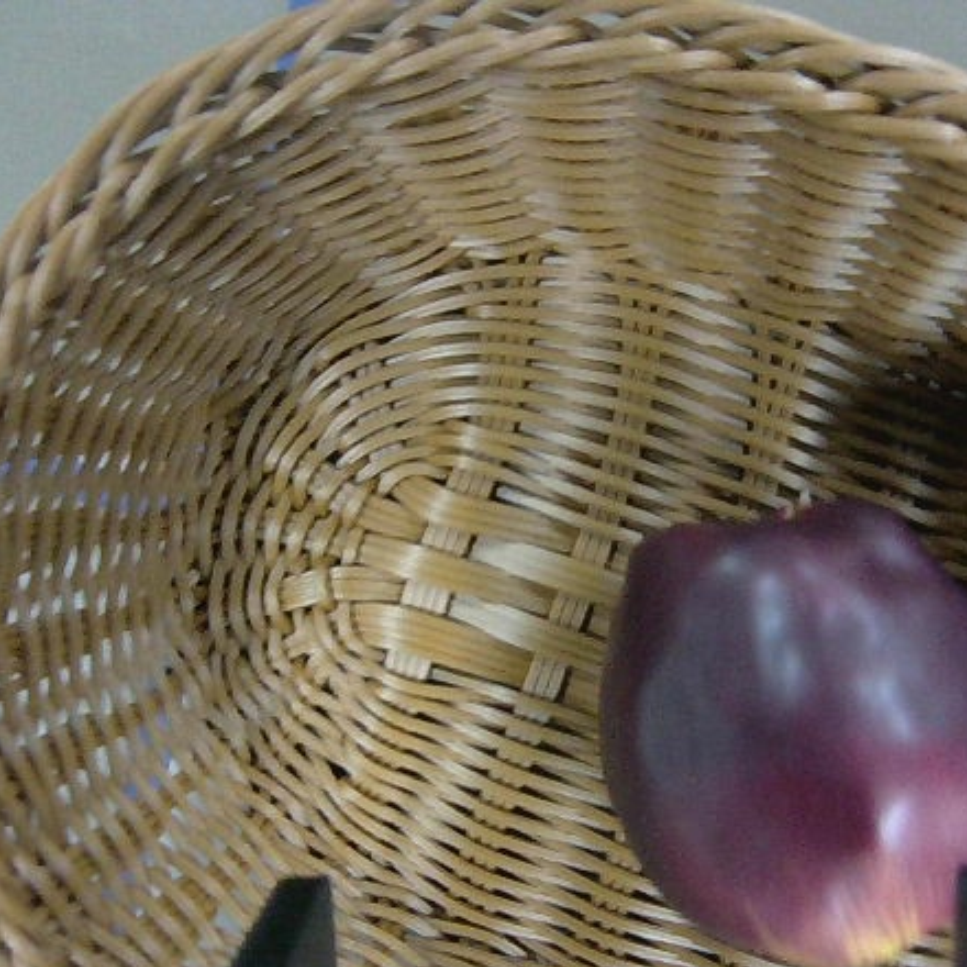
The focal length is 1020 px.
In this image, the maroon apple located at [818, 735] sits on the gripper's right.
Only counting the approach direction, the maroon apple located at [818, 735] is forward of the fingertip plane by 0.015 metres.
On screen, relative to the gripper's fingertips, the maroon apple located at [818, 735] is higher.
